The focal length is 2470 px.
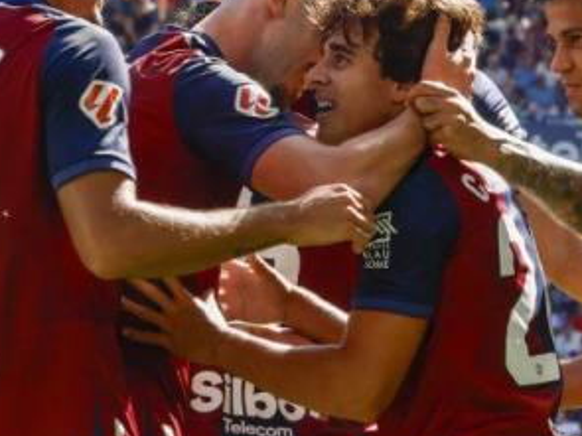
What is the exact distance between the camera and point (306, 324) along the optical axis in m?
6.07

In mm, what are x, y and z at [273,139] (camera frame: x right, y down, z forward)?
(-39, -174, 5460)

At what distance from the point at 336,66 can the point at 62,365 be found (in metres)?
1.05

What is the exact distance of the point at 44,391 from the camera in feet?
16.7

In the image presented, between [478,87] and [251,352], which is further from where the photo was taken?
[478,87]

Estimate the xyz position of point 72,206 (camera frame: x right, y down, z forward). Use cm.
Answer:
(-44, -2, 502)

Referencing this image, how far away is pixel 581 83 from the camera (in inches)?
240

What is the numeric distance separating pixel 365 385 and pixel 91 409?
0.68 metres

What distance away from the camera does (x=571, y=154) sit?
31.2 metres

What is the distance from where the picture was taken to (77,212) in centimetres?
501

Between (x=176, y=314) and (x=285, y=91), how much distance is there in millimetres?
940

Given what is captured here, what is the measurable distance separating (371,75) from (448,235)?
44 cm

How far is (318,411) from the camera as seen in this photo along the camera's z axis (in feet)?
18.2

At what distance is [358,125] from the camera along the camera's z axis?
5.66 metres

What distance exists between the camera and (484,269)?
548 cm

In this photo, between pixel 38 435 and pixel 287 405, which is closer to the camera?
pixel 38 435

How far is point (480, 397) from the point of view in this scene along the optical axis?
5466mm

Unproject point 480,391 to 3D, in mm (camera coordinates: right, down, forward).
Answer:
(420, 385, 5470)

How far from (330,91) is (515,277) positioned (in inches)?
24.2

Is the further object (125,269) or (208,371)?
(208,371)

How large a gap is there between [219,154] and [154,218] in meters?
0.54
